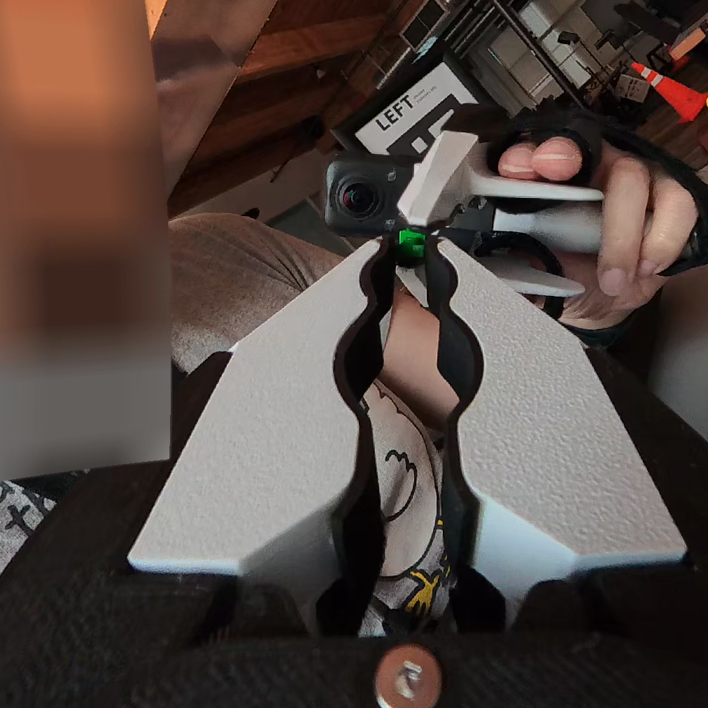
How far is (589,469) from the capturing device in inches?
2.89

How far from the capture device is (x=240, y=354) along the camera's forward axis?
0.098 metres

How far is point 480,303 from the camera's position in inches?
4.10

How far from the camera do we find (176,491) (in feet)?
0.254

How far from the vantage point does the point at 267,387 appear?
9.1cm

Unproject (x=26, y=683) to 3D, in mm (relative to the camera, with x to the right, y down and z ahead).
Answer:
(-30, 30, 62)

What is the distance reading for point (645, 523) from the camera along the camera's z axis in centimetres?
6.7

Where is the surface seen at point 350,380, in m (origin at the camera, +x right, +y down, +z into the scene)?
(0.000, 0.004, 0.097)

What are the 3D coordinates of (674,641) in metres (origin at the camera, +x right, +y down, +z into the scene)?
(0.032, 0.028, 0.057)

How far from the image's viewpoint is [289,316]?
10.5cm

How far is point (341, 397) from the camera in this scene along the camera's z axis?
8.7cm

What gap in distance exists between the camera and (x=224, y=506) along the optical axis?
0.075m
